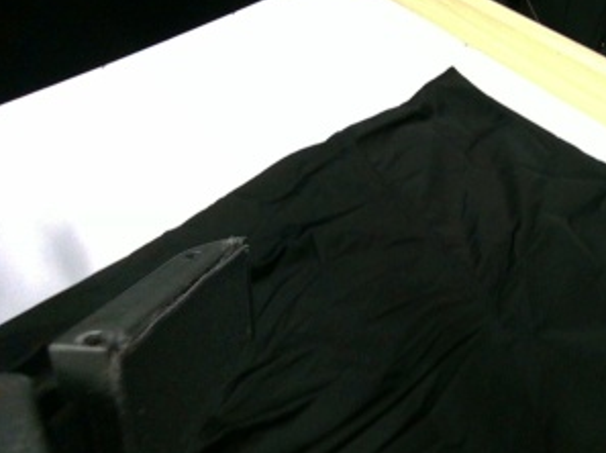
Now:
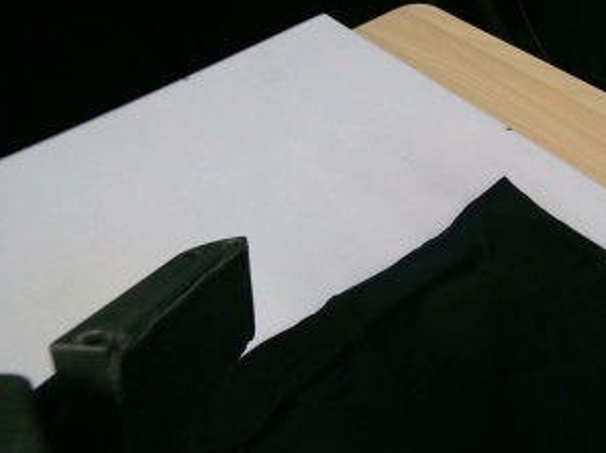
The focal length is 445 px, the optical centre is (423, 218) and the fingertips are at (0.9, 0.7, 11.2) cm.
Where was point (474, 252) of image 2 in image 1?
[426, 108]
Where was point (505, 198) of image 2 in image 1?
[452, 80]
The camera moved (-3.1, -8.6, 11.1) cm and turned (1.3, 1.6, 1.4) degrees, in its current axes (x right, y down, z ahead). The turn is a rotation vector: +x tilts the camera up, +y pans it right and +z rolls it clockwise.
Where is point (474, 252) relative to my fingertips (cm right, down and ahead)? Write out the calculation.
In image 1: (426, 108)
Lens distortion: small
With the camera's turn undone = (426, 108) rotated by (-1.3, -1.6, -1.4) degrees = (411, 119)
Parallax in y = 119 - 252 = -133 px
Pixels from centre = 119 - 218 = -99 px
Depth = (focal length × move down - pixels from centre × move ahead) / parallax = (445 × (-8.6) - (-99) × 11.1) / (-133) = (-3827 - (-1098.9)) / (-133) = -2728.1 / (-133) = 20.5 cm
Right of the camera = (x - centre x) × depth / focal length = (474 - 423) × 20.5 / 445 = 2.3 cm
Down from the camera = (y - centre y) × depth / focal length = (252 - 218) × 20.5 / 445 = 1.6 cm
From the fingertips = (right, down, depth) - fingertips = (2.3, 1.6, 20.5) - (0.9, 0.7, 11.2) = (1.4, 0.9, 9.3) cm
Would closing now pinch that exact spot? no
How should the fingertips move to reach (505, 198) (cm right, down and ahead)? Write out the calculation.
In image 1: (452, 80)
Lens distortion: small
With the camera's turn undone = (452, 80) rotated by (-1.3, -1.6, -1.4) degrees = (436, 91)
Parallax in y = 91 - 198 = -107 px
Pixels from centre = 91 - 218 = -127 px
Depth = (focal length × move down - pixels from centre × move ahead) / parallax = (445 × (-8.6) - (-127) × 11.1) / (-107) = (-3827 - (-1409.7)) / (-107) = -2417.3 / (-107) = 22.6 cm
Right of the camera = (x - centre x) × depth / focal length = (505 - 423) × 22.6 / 445 = 4.2 cm
Down from the camera = (y - centre y) × depth / focal length = (198 - 218) × 22.6 / 445 = -1.0 cm
From the fingertips = (right, down, depth) - fingertips = (4.2, -1.0, 22.6) - (0.9, 0.7, 11.2) = (3.3, -1.7, 11.4) cm
Would closing now pinch that exact spot? no
